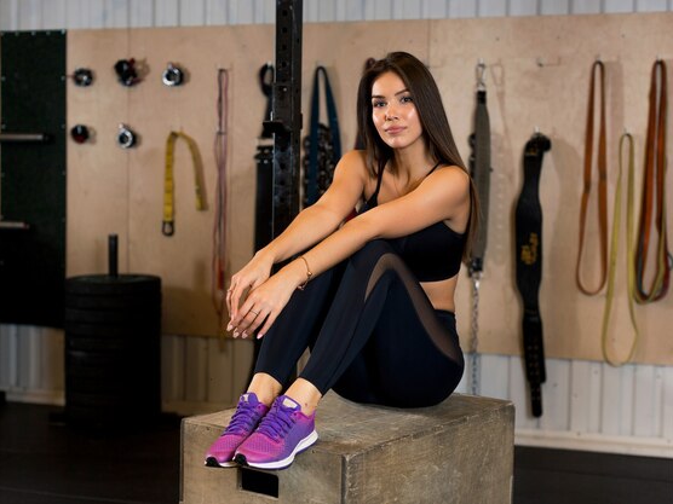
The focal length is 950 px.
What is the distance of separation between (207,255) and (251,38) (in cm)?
123

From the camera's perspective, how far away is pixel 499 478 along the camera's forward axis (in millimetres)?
2995

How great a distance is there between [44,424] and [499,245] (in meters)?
2.63

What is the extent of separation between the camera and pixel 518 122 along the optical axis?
4.86 m

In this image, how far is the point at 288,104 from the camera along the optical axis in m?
3.10

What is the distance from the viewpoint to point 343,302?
253 centimetres

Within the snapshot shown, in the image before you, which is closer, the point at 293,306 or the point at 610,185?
the point at 293,306

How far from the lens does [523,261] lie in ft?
15.9

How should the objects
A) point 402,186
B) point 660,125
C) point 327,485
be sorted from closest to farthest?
point 327,485
point 402,186
point 660,125

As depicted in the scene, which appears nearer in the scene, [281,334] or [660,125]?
[281,334]

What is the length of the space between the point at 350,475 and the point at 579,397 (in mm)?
2809

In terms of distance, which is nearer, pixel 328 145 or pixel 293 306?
pixel 293 306

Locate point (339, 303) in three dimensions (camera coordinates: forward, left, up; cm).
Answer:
(253, -1, -14)

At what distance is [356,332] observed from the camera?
2.53 metres

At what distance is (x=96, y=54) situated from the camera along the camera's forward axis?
5463 mm

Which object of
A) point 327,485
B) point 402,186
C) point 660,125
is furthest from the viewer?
point 660,125

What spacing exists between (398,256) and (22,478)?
2.40m

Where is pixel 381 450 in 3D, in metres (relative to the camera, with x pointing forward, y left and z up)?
(2.46, -0.12, -0.51)

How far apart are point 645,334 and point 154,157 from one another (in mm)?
2840

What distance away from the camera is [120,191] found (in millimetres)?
5498

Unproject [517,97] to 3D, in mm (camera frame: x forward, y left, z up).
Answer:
(4850, -924, 791)

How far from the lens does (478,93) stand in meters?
4.86

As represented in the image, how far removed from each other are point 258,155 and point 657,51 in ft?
6.94
